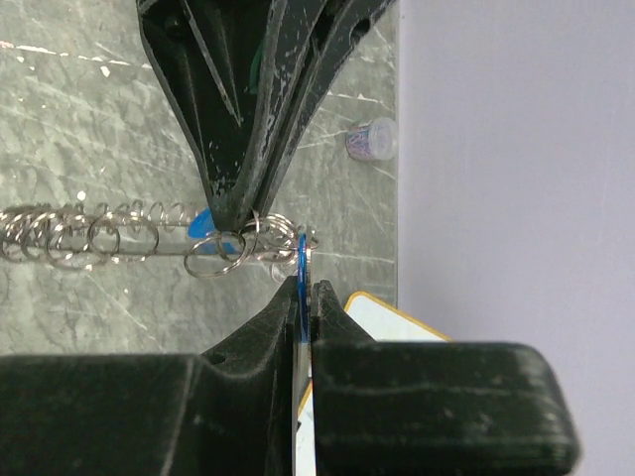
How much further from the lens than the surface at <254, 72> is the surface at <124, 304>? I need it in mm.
about 258 mm

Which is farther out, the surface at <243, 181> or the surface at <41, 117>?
the surface at <41, 117>

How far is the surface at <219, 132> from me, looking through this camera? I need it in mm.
about 128 mm

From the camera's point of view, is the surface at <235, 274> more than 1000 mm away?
nope

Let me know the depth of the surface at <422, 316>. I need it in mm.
about 721 mm

